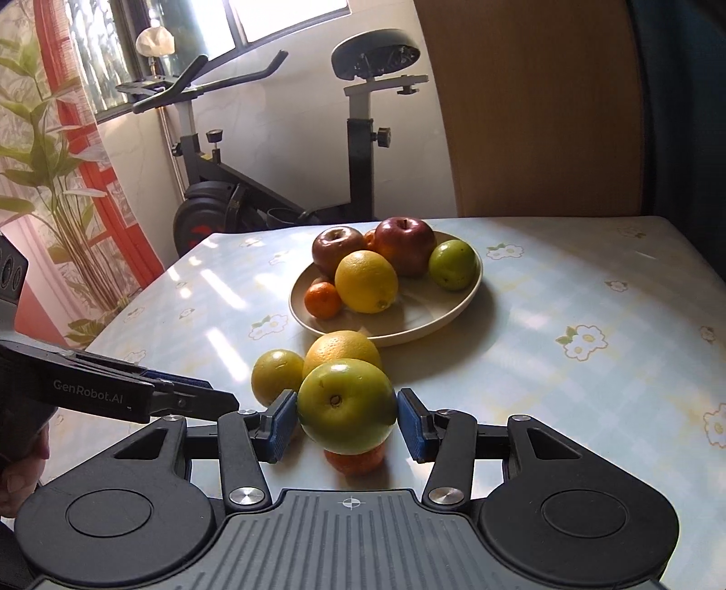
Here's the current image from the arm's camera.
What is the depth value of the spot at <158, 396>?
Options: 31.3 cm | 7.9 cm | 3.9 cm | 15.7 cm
15.7 cm
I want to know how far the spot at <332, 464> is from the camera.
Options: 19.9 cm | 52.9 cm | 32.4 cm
19.9 cm
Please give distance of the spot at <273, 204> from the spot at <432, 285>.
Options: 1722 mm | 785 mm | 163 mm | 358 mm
785 mm
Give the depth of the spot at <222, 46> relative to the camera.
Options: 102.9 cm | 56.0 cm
102.9 cm
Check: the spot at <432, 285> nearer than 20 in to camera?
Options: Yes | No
Yes
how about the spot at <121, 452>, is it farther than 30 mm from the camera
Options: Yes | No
Yes
